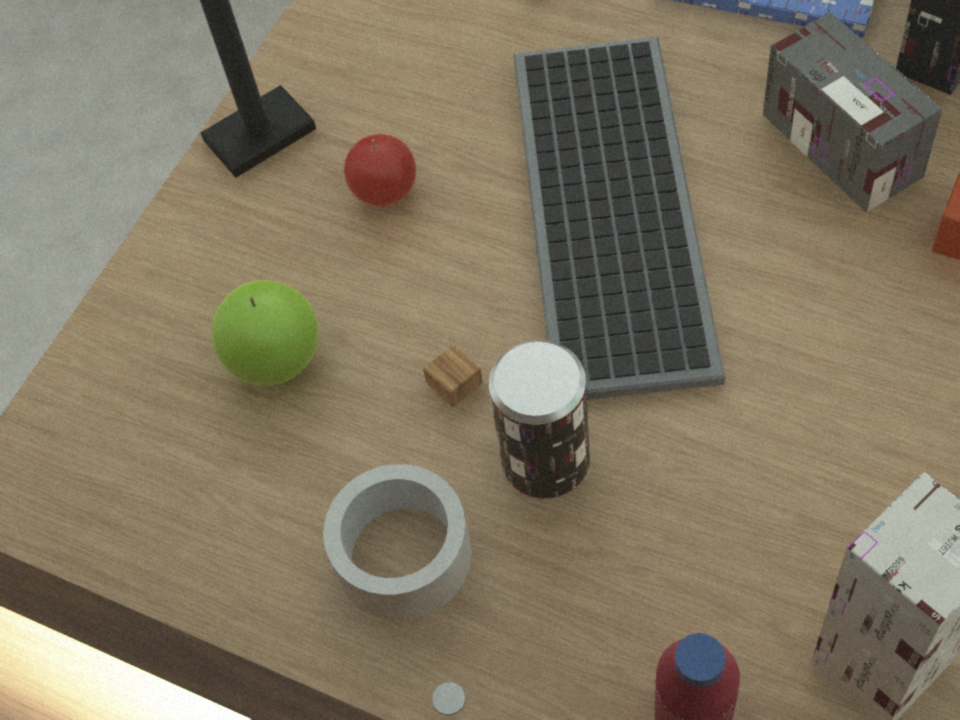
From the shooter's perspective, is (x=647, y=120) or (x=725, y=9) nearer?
(x=647, y=120)

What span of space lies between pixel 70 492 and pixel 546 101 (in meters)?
0.52

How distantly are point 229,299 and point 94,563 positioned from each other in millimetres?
221

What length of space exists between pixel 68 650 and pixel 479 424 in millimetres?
532

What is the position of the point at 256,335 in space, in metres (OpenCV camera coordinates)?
(-0.167, -0.018, 1.055)

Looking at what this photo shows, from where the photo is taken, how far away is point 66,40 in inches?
97.24

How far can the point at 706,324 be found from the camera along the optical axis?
3.578ft

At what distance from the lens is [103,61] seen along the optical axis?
2434 millimetres

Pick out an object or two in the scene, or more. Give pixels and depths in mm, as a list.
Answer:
- coin (448, 698): 965 mm

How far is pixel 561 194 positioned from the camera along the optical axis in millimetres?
1170

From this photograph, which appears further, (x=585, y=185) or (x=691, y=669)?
(x=585, y=185)

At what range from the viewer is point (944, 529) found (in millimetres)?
796

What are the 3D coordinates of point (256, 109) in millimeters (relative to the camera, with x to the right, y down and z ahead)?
(-192, -215, 1211)

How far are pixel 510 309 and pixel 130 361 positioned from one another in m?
0.31

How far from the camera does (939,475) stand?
3.351 ft

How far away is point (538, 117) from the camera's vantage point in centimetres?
121.3

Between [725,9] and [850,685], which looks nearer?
[850,685]

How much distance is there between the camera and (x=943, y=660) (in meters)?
0.90
